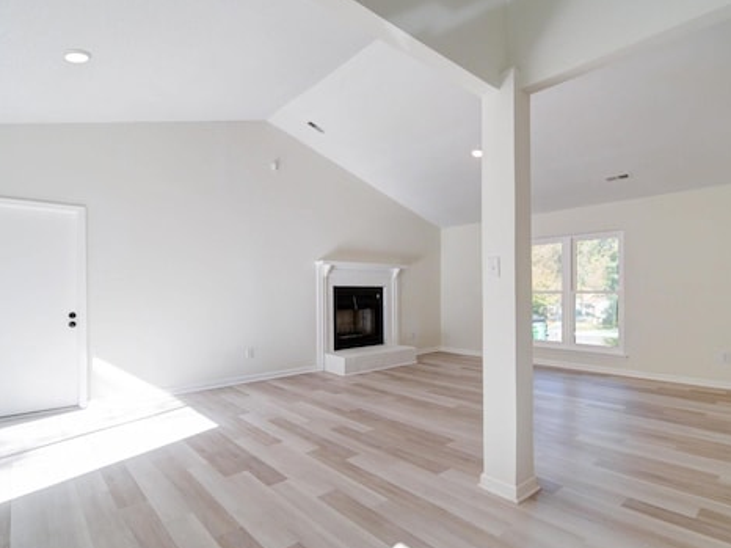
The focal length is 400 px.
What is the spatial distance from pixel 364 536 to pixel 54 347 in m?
3.71

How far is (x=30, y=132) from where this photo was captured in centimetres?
378

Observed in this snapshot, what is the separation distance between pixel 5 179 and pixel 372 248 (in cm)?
454

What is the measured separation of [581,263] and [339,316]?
12.2 ft

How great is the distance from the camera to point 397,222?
700cm

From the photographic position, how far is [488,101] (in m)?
2.43

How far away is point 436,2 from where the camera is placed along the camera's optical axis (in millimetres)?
2043

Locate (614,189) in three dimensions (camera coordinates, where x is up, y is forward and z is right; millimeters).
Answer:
(1069, 5232, 3193)

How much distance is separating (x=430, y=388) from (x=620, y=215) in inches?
140

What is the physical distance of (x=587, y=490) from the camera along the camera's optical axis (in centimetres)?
233

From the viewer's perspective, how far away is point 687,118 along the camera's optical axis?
374cm

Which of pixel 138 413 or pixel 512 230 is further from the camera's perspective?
pixel 138 413

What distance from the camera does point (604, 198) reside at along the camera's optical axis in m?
5.53

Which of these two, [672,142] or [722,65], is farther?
[672,142]

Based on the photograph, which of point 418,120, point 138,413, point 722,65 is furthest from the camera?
point 418,120

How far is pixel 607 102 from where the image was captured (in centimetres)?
368

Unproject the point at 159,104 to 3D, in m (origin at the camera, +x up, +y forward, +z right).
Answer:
(1.63, 3.94, -2.01)

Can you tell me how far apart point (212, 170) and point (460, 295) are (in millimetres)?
4694

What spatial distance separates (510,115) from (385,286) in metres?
4.64

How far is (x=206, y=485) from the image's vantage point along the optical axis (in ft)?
7.90

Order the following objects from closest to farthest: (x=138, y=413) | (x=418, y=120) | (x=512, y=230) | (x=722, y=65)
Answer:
(x=512, y=230) → (x=722, y=65) → (x=138, y=413) → (x=418, y=120)

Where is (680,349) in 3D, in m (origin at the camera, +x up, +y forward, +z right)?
(-0.96, 4.99, 3.94)
